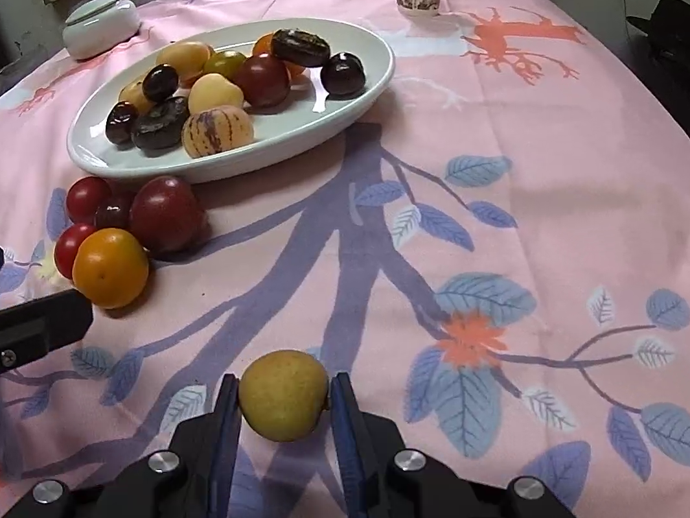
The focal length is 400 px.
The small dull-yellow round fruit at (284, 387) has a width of 2.5 cm.
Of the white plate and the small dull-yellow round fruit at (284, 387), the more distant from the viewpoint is the white plate.
